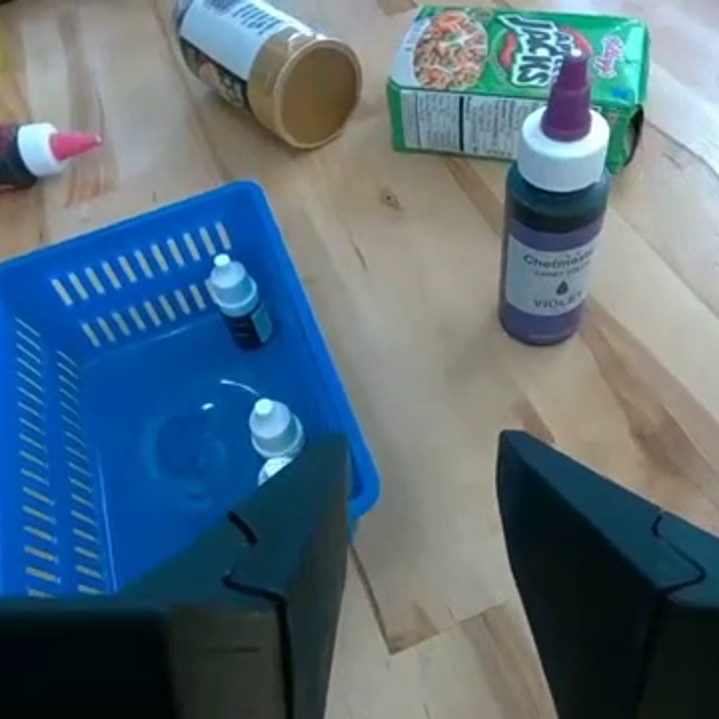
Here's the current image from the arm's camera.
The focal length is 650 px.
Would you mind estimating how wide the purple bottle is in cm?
Approx. 3 centimeters
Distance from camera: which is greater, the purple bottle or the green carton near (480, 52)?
The green carton
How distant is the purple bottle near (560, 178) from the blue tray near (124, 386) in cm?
Approx. 20 centimeters
